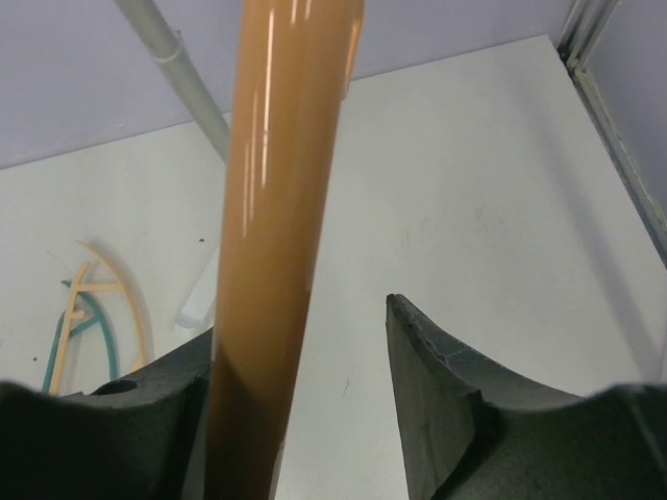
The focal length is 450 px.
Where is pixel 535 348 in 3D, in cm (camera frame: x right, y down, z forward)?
(21.1, 10.3, 47.0)

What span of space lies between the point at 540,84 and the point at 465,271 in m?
0.276

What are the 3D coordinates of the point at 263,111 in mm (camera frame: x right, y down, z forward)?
(-11, -22, 73)

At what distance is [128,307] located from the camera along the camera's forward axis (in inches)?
21.15

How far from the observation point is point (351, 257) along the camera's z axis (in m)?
0.528

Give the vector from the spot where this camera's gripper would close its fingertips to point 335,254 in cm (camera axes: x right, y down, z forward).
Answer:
(0.4, -1.2, 38.2)

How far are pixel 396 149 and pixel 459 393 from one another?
20.78 inches

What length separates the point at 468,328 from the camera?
1.591ft

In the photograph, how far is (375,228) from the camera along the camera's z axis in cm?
53.7

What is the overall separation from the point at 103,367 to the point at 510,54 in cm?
64.6

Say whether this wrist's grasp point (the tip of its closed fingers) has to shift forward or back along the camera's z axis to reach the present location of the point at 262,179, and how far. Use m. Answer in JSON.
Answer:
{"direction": "back", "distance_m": 0.074}

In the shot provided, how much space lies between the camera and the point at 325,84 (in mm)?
74

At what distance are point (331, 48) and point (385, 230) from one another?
0.467 m

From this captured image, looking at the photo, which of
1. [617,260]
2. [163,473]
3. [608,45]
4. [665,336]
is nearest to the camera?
[163,473]

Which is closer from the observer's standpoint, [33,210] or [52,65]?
[52,65]

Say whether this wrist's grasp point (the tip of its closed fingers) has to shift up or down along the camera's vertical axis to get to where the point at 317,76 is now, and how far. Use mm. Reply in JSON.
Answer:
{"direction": "up", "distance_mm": 45}

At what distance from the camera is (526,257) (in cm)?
50.5

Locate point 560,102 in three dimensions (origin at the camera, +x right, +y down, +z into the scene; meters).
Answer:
(0.287, -0.187, 0.569)

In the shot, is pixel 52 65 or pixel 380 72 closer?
pixel 52 65

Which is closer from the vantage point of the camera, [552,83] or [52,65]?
[52,65]

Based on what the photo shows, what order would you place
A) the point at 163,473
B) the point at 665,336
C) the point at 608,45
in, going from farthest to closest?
the point at 608,45, the point at 665,336, the point at 163,473

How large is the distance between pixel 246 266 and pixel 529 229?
499mm

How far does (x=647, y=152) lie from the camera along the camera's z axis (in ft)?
1.762

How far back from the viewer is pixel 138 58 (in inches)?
20.30

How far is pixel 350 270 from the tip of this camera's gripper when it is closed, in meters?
0.374

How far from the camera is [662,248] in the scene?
50.4 centimetres

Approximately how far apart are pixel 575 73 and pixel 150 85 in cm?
55.6
